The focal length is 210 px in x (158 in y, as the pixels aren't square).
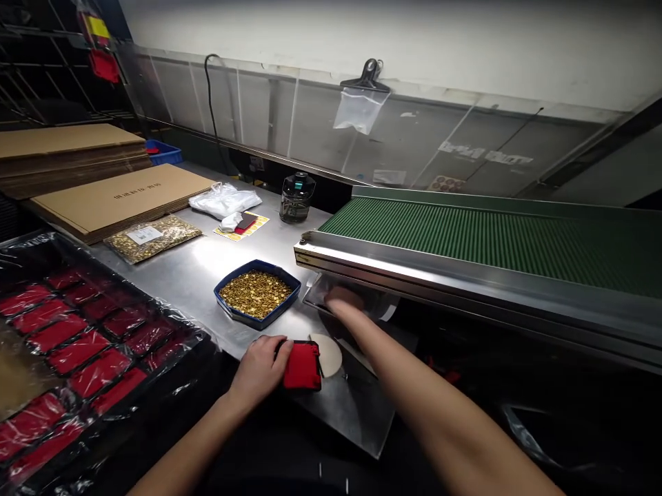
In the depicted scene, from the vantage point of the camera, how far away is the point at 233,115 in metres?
0.728

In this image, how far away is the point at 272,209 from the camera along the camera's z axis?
0.810 m

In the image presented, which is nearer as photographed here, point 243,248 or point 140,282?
point 140,282

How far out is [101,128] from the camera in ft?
2.305

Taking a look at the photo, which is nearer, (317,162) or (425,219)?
(425,219)

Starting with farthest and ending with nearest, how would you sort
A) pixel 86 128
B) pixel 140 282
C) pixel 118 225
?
pixel 86 128, pixel 118 225, pixel 140 282

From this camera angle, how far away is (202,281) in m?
0.500

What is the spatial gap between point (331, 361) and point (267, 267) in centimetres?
29.9

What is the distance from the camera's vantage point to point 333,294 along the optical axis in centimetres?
48.0

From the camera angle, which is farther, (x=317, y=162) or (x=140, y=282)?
(x=317, y=162)

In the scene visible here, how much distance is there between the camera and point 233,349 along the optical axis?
1.376 feet

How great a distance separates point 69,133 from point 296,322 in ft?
4.047

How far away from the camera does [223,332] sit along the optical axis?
0.438m

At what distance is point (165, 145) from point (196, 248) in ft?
2.998

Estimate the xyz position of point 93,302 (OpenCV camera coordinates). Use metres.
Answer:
(-0.583, 0.179, 0.418)

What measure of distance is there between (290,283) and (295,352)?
191 millimetres

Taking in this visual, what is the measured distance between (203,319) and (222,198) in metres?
0.560

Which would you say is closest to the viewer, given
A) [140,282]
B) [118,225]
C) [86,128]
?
[140,282]

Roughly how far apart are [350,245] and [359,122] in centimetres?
45.1

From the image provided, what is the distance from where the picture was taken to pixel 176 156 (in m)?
0.941

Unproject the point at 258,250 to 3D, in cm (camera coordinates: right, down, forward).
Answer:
(-22.7, 1.1, 63.6)

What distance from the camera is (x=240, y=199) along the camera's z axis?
756mm

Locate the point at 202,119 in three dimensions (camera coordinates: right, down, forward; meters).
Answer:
(-0.500, -0.674, 0.750)
